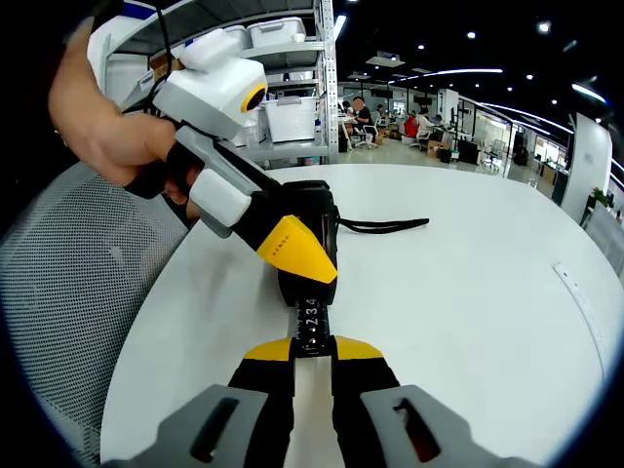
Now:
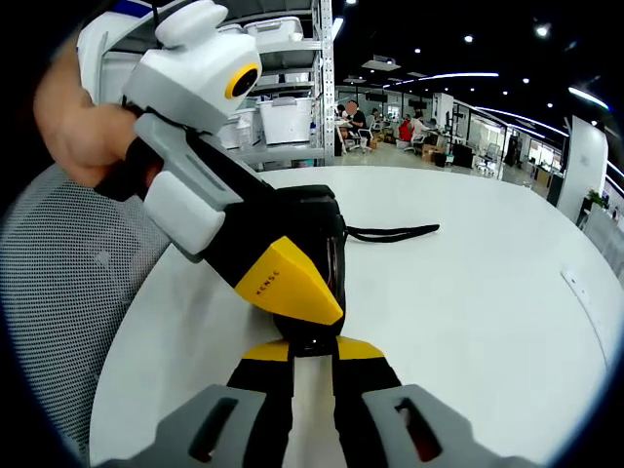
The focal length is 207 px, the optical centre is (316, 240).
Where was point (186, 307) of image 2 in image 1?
[203, 290]
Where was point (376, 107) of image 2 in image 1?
[382, 103]
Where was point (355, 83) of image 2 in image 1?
[360, 79]
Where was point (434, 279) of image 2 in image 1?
[422, 266]
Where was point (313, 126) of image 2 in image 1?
[318, 123]
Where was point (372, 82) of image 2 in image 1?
[377, 78]
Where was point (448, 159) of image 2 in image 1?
[454, 155]
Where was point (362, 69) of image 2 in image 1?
[366, 65]
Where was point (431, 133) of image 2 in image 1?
[436, 129]
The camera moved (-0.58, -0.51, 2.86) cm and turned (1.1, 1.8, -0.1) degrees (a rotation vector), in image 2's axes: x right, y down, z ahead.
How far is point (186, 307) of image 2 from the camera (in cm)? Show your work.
Same point in image 1: (203, 290)
Lens distortion: too large to triangulate
Estimated depth ≈ 14.8 cm
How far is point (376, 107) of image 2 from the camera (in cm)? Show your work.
Same point in image 1: (382, 103)
Lens distortion: too large to triangulate
Estimated depth ≈ 461.8 cm
